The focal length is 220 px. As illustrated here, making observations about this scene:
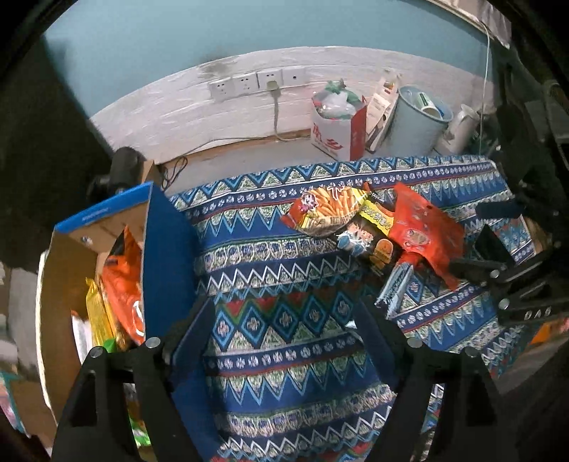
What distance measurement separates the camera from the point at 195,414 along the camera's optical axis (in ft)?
0.49

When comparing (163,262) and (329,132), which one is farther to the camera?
(329,132)

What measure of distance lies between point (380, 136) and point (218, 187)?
2.414 ft

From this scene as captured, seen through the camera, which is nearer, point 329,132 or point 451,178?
point 451,178

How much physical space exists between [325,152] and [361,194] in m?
0.68

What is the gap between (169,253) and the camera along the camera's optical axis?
20.9 centimetres

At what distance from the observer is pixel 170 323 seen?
0.571 feet

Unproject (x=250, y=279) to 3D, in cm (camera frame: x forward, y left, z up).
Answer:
(25.1, 3.8, -4.7)

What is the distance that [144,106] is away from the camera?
0.58 m

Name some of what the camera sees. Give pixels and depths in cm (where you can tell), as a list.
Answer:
- orange bag (120, 284): 19.7 cm
- yellow pack (95, 316)
- yellow-black packet (373, 227): 26.0 cm

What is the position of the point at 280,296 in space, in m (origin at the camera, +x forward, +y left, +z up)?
(0.249, 0.003, -0.067)

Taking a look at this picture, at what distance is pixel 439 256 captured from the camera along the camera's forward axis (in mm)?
236

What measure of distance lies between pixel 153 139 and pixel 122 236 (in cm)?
73.6

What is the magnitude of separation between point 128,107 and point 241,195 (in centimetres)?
72.2

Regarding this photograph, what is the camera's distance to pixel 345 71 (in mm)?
607

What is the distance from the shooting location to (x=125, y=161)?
664 millimetres

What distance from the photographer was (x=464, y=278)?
12.5cm

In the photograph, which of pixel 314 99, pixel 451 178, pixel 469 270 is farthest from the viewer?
pixel 314 99
